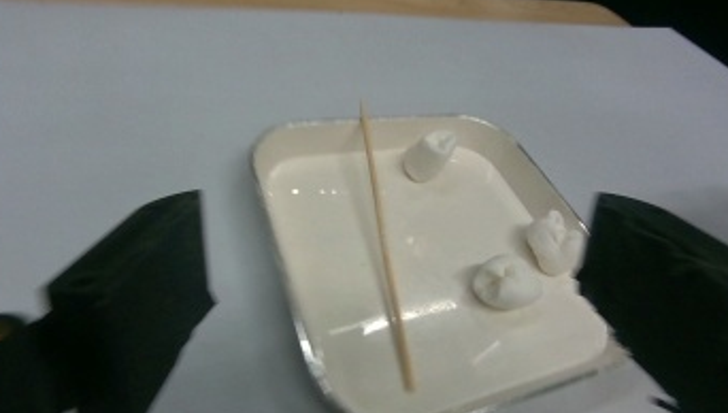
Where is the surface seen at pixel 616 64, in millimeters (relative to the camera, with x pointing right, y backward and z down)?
(225, -416, -127)

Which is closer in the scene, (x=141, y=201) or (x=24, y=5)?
(x=141, y=201)

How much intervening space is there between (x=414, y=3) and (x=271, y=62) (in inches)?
8.65

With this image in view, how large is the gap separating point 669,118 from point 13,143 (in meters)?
0.437

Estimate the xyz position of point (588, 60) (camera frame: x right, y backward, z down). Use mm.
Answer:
(197, -407, -128)

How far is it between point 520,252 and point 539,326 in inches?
1.61

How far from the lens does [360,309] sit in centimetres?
18.7

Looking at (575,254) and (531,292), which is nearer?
(531,292)

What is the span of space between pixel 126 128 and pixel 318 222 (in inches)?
4.25

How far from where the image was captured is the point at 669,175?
1.031 ft

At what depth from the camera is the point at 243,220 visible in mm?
205

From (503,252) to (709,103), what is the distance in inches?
12.42

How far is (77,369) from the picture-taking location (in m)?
0.065

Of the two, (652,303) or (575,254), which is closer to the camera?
(652,303)

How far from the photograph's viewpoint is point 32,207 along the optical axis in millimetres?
184

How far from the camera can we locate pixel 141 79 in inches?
9.90

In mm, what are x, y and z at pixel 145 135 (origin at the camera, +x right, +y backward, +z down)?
(-108, -225, -35)

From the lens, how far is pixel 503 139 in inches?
10.47

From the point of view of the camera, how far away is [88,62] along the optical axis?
251mm

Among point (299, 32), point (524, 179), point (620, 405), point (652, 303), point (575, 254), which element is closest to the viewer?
point (652, 303)

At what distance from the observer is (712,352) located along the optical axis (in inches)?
2.60

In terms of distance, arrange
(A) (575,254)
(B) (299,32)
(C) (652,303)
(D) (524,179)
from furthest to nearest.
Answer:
(B) (299,32) > (D) (524,179) > (A) (575,254) > (C) (652,303)

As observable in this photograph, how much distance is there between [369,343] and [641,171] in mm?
237
